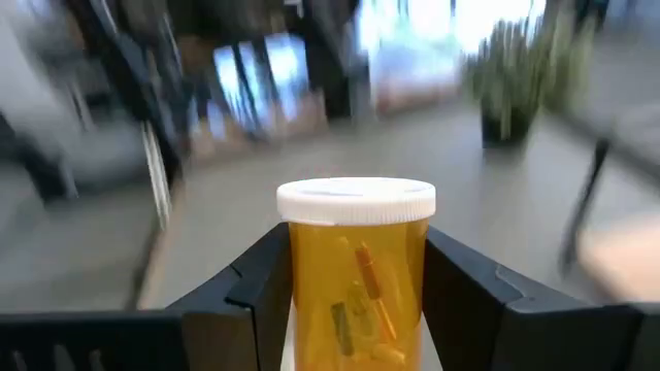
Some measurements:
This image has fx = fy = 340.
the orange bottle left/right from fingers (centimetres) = left 0.3
